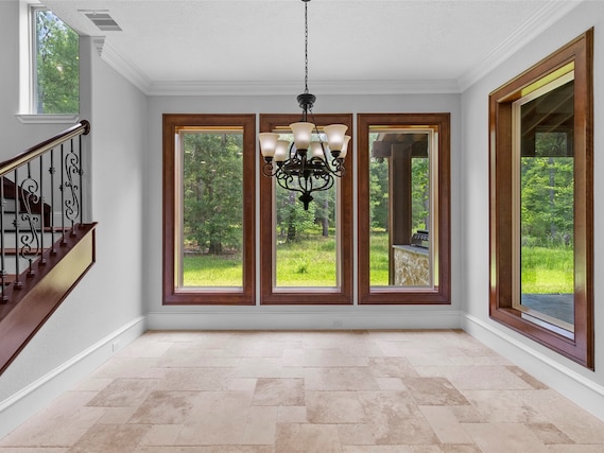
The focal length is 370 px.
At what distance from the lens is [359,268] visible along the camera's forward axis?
4.40 metres

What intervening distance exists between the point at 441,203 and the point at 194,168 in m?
3.02

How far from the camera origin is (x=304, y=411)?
98.8 inches

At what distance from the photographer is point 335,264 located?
14.9 ft

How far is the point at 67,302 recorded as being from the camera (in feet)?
9.20

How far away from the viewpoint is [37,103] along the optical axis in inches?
143

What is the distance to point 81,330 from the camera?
119 inches

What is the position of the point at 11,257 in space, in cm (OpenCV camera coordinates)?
(-216, 23, 269)

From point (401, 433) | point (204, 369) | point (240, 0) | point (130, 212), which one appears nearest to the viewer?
point (401, 433)

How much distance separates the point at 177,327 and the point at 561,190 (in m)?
4.08

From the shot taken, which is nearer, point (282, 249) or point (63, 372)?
point (63, 372)

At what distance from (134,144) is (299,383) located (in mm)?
2997

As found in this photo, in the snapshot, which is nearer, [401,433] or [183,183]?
[401,433]

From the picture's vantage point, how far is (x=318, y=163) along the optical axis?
2710 mm

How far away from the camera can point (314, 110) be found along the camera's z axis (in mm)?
4348

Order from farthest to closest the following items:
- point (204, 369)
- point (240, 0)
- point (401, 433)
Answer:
1. point (204, 369)
2. point (240, 0)
3. point (401, 433)

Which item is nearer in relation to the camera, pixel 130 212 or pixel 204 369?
pixel 204 369

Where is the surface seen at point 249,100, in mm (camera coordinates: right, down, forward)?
(-618, -1495, 4351)

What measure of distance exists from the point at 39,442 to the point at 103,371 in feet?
3.37

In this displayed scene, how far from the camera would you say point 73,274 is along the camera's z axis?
2.80 metres

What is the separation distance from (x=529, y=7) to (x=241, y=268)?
370cm

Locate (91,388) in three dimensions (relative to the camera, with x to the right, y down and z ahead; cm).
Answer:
(-164, 127, 284)

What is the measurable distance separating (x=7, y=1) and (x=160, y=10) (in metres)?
1.99
